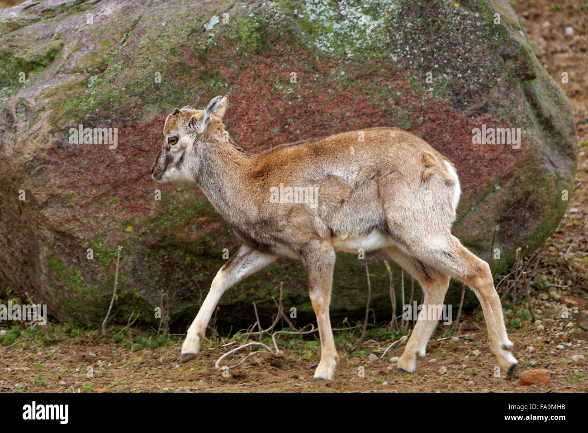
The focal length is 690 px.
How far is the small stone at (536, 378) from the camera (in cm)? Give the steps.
Edges: (519, 377), (550, 377)
Real size ~ 25.0 cm
Size in pixels = 550 - 519 = 31 px
Depth = focal length * real size / size in pixels = 690 * 25.0 / 31 = 556.5 cm
